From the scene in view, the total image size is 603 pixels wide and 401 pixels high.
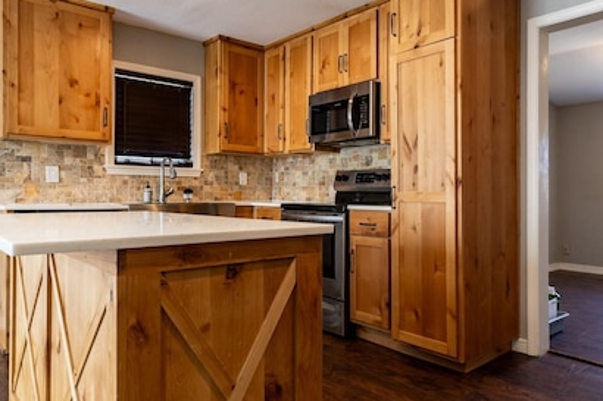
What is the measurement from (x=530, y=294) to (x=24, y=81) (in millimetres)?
3738

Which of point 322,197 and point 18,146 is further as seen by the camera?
point 322,197

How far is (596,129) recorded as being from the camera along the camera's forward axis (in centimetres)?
573

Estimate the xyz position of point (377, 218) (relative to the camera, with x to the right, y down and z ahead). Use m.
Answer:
(0.50, 0.12, 2.93)

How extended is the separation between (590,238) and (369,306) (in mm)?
4465

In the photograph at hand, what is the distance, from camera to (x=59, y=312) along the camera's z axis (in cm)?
148

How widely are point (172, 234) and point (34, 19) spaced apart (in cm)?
316

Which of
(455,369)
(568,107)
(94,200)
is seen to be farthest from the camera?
(568,107)

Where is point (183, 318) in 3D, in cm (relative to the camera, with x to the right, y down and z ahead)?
(-29, 29, 117)

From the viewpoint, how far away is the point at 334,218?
3.26m

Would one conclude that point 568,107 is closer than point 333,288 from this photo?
No

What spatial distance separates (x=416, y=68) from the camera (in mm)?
2654

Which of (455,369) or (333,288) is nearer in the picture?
(455,369)

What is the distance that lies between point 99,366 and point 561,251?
647cm

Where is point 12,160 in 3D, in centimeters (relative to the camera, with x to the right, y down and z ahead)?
(-211, -30, 368)

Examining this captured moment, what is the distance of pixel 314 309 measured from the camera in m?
1.43

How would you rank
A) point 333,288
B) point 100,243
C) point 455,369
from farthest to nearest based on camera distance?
point 333,288
point 455,369
point 100,243

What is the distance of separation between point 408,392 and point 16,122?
3150 millimetres

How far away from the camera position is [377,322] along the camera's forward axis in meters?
2.96

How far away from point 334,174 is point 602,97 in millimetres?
3987

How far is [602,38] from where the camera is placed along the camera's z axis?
3543 millimetres

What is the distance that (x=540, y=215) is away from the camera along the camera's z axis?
268 centimetres

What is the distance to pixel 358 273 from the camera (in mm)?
3099
